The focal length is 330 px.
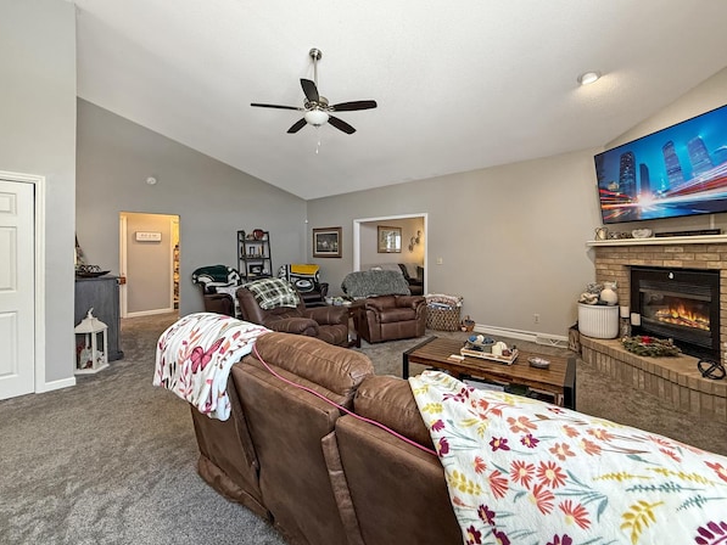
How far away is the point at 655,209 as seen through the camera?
318 cm

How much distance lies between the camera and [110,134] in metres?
5.22

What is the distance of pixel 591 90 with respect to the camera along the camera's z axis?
310cm

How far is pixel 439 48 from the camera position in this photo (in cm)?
286

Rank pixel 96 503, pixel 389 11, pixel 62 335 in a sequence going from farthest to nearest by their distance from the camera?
1. pixel 62 335
2. pixel 389 11
3. pixel 96 503

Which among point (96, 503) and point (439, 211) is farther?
point (439, 211)

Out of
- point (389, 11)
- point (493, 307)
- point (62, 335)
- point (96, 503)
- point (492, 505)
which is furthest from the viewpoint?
point (493, 307)

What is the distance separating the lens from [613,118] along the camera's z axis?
136 inches

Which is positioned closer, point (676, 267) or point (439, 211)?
point (676, 267)

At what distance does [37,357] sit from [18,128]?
6.56ft

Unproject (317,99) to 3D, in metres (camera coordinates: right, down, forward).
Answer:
(-0.40, -1.51, 2.86)

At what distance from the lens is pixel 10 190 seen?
2850mm

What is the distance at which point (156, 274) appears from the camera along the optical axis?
7.06 metres

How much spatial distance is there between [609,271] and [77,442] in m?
5.12

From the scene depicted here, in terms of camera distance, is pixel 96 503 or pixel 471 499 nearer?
pixel 471 499

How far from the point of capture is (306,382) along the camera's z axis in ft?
3.71

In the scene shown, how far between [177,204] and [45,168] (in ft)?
9.90

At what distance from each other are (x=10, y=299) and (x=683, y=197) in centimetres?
596

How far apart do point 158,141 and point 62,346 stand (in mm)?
3976

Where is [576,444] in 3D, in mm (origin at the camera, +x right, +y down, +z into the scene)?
(407, 328, 626)

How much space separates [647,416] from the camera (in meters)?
2.47

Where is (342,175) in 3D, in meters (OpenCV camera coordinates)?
(-0.38, -1.79, 6.09)

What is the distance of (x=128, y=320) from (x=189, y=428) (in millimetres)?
5087
